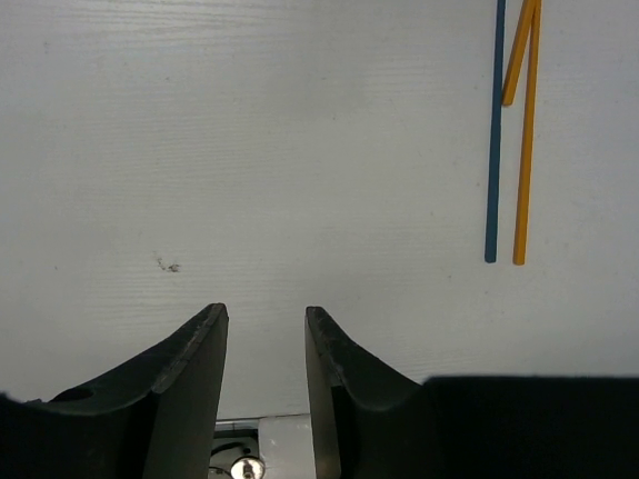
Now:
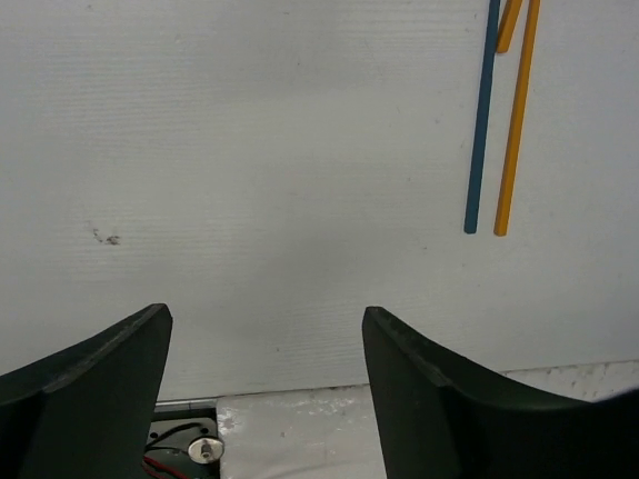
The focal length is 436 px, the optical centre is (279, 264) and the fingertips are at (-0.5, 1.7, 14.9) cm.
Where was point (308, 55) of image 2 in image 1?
[342, 111]
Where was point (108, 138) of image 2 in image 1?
[175, 181]
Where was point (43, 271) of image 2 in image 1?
[114, 295]
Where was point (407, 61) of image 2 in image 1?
[425, 114]
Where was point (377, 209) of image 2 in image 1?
[404, 240]
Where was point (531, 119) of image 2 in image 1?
[539, 160]
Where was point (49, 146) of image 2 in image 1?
[127, 187]
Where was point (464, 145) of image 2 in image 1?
[480, 183]
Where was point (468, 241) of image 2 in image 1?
[489, 270]
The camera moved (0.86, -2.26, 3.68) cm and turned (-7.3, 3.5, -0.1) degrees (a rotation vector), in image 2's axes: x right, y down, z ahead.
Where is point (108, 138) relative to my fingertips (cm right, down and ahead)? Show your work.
In image 1: (175, 181)
Lens distortion: small
Without the rotation = (175, 181) rotated by (7.3, -3.5, 0.1) degrees = (143, 119)
Shift in x = 143 - 108 = 35 px
Pixels from centre = 143 - 279 = -136 px
Depth = (focal length * move right - pixels from centre * move ahead) / shift = (436 * 0.86 - (-136) * 3.68) / 35 = (374.96 - (-500.48)) / 35 = 875.44 / 35 = 25.0 cm
Right of the camera = (x - centre x) * depth / focal length = (108 - 279) * 25.0 / 436 = -9.8 cm
Down from the camera = (y - centre y) * depth / focal length = (138 - 264) * 25.0 / 436 = -7.2 cm
From the fingertips = (right, down, depth) - fingertips = (-9.8, -7.2, 25.0) - (-0.5, 1.7, 14.9) = (-9.3, -8.9, 10.1) cm
Would closing now pinch that exact spot? no
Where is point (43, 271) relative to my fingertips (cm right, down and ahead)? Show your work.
In image 1: (114, 295)
Lens distortion: small
Without the rotation = (114, 295) rotated by (7.3, -3.5, 0.1) degrees = (83, 239)
Shift in x = 83 - 43 = 40 px
Pixels from centre = 83 - 279 = -196 px
Depth = (focal length * move right - pixels from centre * move ahead) / shift = (436 * 0.86 - (-196) * 3.68) / 40 = (374.96 - (-721.28)) / 40 = 1096.24 / 40 = 27.4 cm
Right of the camera: about -15.0 cm
Down from the camera: about 0.4 cm
From the fingertips = (right, down, depth) - fingertips = (-15.0, 0.4, 27.4) - (-0.5, 1.7, 14.9) = (-14.5, -1.3, 12.5) cm
Would closing now pinch that exact spot? no
